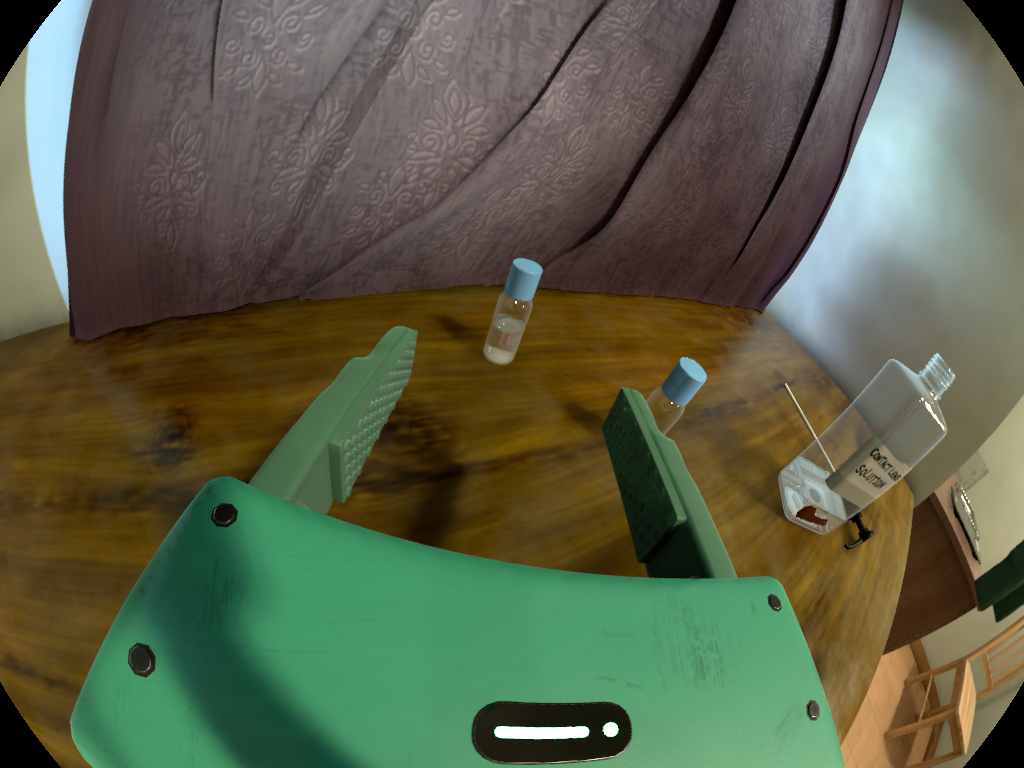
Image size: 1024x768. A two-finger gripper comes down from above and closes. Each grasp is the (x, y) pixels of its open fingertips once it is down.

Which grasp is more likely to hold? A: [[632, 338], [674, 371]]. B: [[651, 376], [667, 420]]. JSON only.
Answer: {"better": "B", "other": "misses"}

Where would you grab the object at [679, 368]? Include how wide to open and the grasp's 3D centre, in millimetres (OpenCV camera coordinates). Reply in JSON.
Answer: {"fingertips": [[645, 380], [693, 419]], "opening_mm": 44, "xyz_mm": [111, 11, 235]}

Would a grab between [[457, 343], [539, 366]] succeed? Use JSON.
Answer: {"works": true}

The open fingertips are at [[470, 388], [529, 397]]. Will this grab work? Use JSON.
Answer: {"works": false, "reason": "misses"}

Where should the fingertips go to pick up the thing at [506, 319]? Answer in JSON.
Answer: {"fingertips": [[474, 339], [527, 357]]}

